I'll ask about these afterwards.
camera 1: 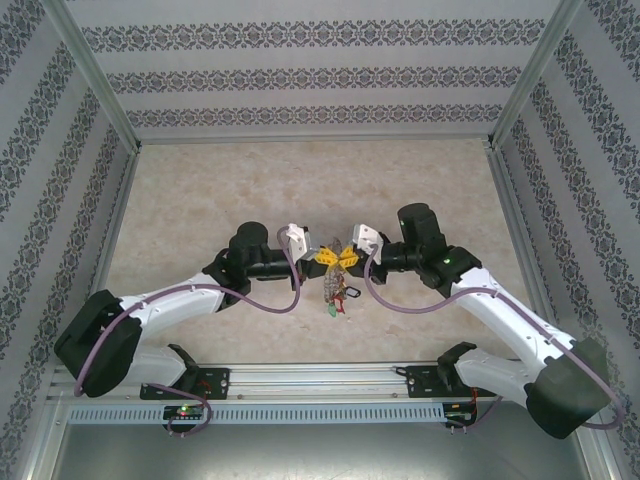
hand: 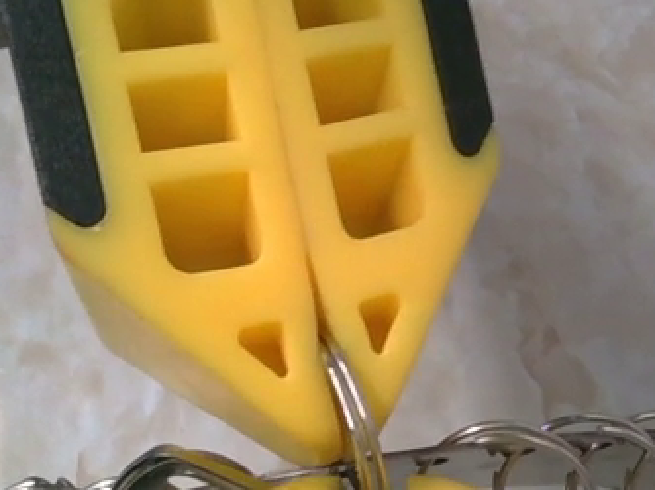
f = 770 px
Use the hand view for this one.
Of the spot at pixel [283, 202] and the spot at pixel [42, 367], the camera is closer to the spot at pixel [283, 202].
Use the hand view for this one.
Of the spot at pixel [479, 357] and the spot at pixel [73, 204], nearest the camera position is the spot at pixel [73, 204].
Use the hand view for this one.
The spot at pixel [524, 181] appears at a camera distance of 378 mm.
